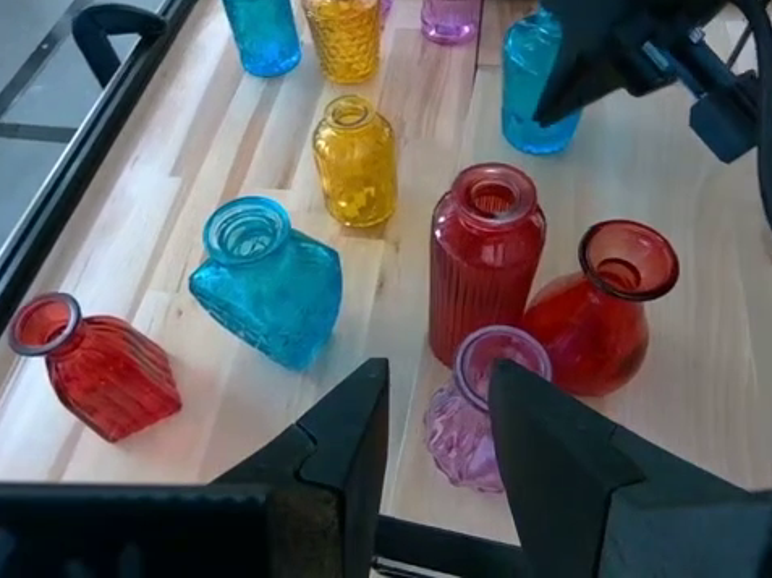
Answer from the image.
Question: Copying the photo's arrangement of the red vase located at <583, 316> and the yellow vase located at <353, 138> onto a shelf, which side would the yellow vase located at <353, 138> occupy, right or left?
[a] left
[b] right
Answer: a

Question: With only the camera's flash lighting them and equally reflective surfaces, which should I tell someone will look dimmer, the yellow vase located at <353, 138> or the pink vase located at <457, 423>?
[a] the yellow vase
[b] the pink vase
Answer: a

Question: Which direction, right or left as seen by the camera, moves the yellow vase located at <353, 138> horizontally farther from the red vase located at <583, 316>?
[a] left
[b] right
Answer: a

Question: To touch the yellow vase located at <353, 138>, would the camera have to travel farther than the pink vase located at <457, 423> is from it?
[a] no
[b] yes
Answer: b

